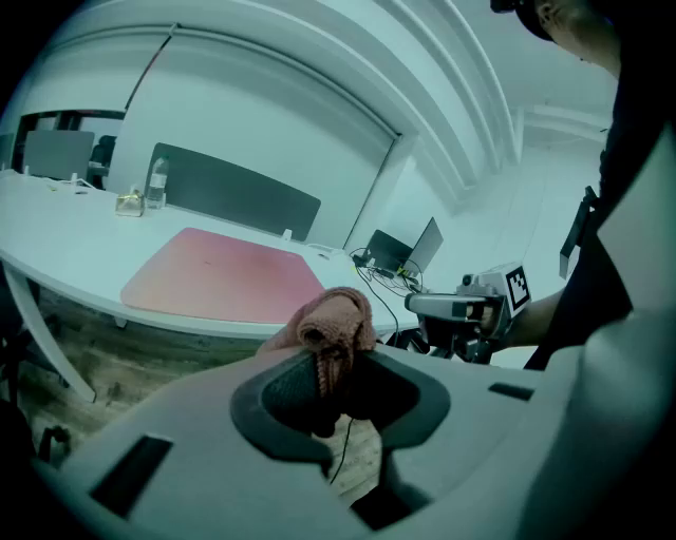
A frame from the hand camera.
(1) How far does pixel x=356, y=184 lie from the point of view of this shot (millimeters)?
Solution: 1101 mm
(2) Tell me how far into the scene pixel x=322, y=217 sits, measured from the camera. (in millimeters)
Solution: 1105 mm
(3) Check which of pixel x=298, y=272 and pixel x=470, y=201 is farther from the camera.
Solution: pixel x=470, y=201
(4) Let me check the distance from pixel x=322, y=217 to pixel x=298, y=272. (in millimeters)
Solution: 710 mm
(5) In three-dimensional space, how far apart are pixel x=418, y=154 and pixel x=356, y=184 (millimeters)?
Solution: 544 mm
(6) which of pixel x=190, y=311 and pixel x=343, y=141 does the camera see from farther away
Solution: pixel x=343, y=141
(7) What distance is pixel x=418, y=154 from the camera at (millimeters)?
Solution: 981 mm
